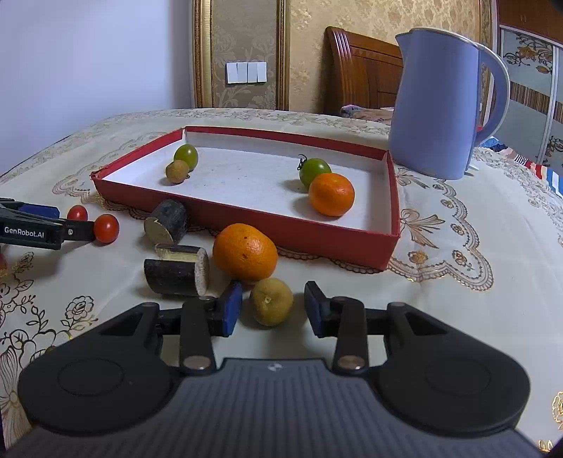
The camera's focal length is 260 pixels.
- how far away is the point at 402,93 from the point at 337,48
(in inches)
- approx. 35.2 inches
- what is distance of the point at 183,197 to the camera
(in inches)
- approx. 8.1 inches
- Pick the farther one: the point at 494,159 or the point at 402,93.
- the point at 494,159
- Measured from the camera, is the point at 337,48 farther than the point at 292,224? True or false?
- true
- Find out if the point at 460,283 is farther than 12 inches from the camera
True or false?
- false
